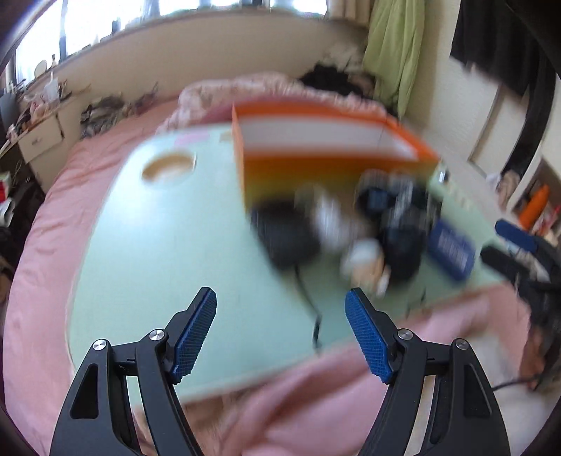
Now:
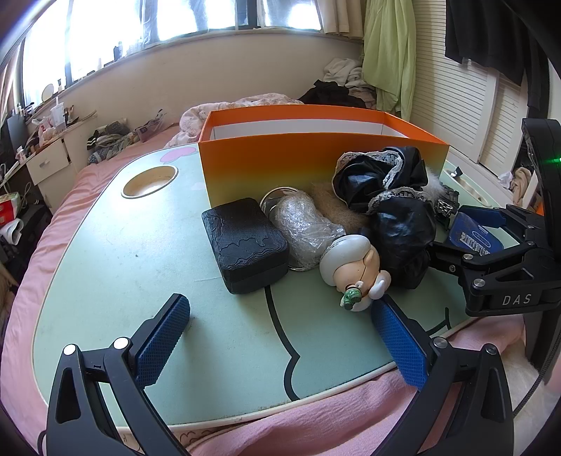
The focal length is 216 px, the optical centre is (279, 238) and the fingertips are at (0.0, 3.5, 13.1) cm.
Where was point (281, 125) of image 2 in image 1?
[298, 126]
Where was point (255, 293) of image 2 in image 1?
[288, 275]
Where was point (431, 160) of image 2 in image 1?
[424, 170]
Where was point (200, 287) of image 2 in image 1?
[244, 273]
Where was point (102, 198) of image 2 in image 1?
[119, 182]
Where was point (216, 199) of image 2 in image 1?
[250, 197]
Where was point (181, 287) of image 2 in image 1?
[225, 272]
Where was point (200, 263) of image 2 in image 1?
[240, 251]
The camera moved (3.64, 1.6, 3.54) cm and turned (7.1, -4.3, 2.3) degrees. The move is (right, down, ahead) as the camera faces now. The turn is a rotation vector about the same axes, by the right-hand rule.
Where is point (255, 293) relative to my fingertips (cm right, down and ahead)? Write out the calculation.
In image 1: (288, 275)
Lens distortion: small
Corrected for the turn = (288, 275) rotated by (-7.1, 4.3, -2.3) degrees = (307, 303)
Parallax in x = 307 - 255 = 52 px
Pixels from centre = 307 - 279 = 28 px
Depth = (focal length * move right - pixels from centre * move ahead) / parallax = (216 * 3.64 - 28 * 3.54) / 52 = (786.24 - 99.12) / 52 = 687.12 / 52 = 13.2 cm
Right of the camera = (x - centre x) * depth / focal length = (255 - 279) * 13.2 / 216 = -1.5 cm
Down from the camera = (y - centre y) * depth / focal length = (293 - 238) * 13.2 / 216 = 3.4 cm
From the fingertips = (right, down, depth) - fingertips = (-1.5, 3.4, 13.2) - (0.0, 3.5, 13.1) = (-1.5, -0.1, 0.1) cm
Between the fingers? yes
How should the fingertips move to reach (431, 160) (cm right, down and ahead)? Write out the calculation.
In image 1: (424, 170)
Lens distortion: significant, but it mostly cancels in the depth
Corrected for the turn = (424, 170) rotated by (-7.1, 4.3, -2.3) degrees = (441, 189)
Parallax in y = 189 - 160 = 29 px
Pixels from centre = 189 - 238 = -49 px
Depth = (focal length * move down - pixels from centre * move ahead) / parallax = (216 * 1.6 - (-49) * 3.54) / 29 = (345.6 - (-173.46)) / 29 = 519.06 / 29 = 17.9 cm
Right of the camera ~ 16.6 cm
Down from the camera ~ -8.5 cm
From the fingertips = (right, down, depth) - fingertips = (16.6, -8.5, 17.9) - (0.0, 3.5, 13.1) = (16.6, -12.0, 4.8) cm
Between the fingers? no
